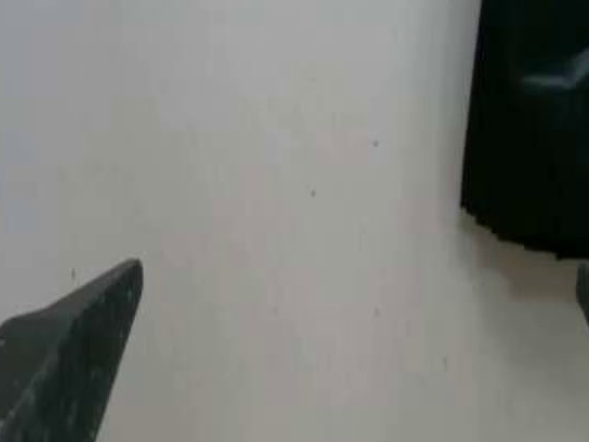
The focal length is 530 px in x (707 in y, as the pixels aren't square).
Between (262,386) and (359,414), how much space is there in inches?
4.15

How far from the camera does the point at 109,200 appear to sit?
529mm

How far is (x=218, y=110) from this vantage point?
1.664 feet

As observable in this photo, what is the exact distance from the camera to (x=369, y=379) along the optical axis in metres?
0.541

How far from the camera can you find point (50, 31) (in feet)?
1.666

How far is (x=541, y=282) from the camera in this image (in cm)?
51.0

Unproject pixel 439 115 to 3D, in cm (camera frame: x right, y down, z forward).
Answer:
(13.5, -7.4, 49.4)

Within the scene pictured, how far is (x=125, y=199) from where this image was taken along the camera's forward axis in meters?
0.528

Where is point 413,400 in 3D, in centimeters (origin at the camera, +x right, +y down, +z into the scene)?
(12.5, 14.2, 54.2)

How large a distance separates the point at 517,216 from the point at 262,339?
262mm

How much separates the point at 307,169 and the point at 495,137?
172mm

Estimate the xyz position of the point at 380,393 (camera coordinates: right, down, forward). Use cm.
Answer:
(9.1, 13.6, 54.3)

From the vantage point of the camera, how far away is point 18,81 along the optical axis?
1.696ft

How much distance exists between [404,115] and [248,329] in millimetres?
222

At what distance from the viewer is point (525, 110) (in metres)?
0.446

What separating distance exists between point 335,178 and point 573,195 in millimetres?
210

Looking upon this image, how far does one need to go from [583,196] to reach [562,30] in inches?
4.10

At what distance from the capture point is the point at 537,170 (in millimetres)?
449
